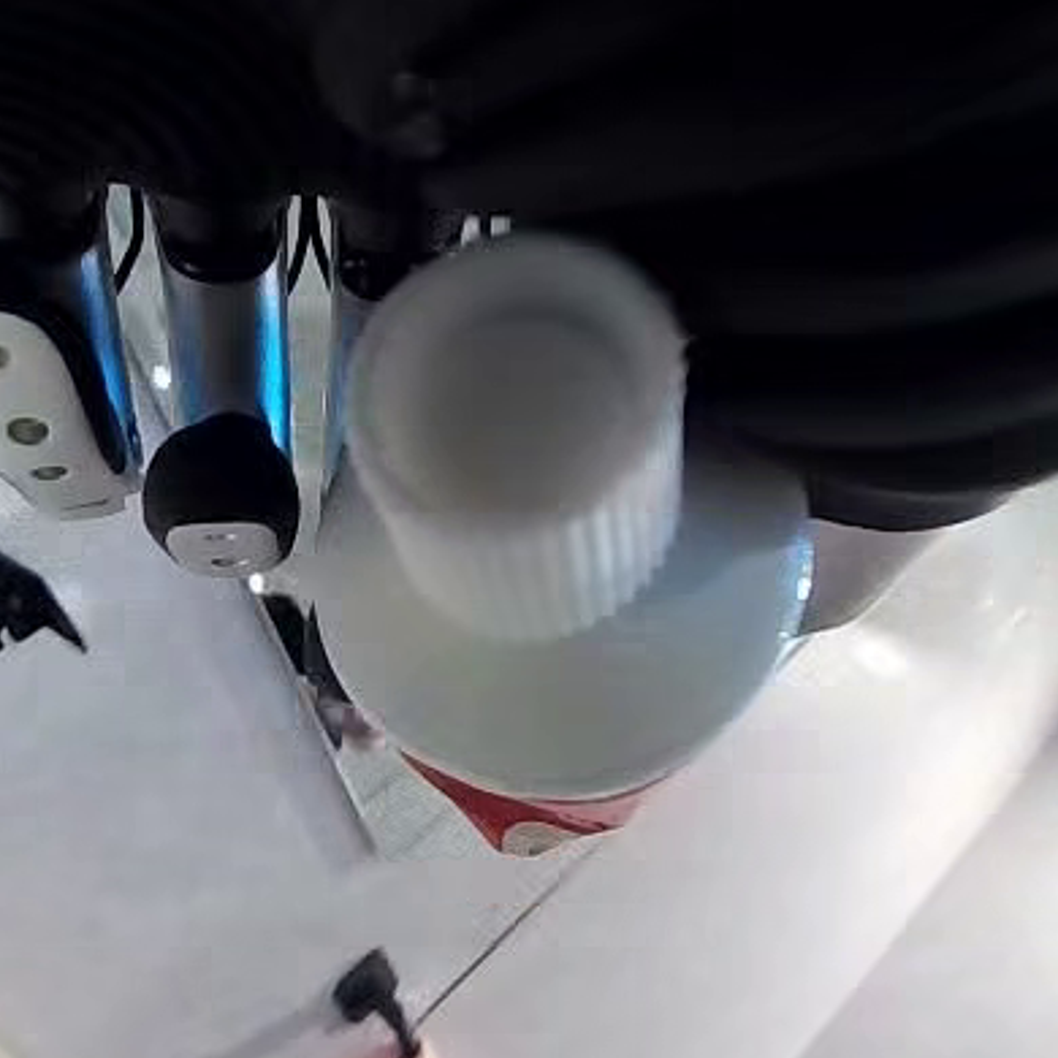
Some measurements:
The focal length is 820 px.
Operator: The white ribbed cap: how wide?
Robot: 2.5 cm.
